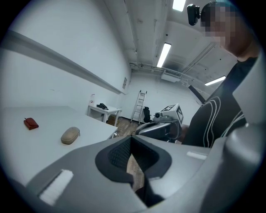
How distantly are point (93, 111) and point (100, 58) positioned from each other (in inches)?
51.26

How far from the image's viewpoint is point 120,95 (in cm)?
311.1

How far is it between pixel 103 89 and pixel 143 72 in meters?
2.750

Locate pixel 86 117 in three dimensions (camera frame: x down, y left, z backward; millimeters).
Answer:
(143, 586, -679)

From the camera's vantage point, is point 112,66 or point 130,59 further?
point 130,59

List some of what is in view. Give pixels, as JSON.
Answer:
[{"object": "case", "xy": [70, 136]}]

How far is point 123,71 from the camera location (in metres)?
2.469

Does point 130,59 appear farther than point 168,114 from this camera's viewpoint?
Yes

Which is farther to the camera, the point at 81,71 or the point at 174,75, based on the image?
the point at 174,75

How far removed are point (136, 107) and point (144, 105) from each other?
447 mm

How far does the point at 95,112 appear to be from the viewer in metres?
1.592

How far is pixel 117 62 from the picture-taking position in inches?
70.25

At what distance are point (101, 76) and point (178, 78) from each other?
3368 millimetres

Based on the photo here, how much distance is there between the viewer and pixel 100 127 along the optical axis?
57.7 centimetres

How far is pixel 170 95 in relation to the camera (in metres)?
3.227

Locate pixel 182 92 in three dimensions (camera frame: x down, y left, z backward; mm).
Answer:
(-807, -2948, -3099)

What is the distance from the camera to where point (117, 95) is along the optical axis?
2797mm

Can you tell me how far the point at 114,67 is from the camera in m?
1.736
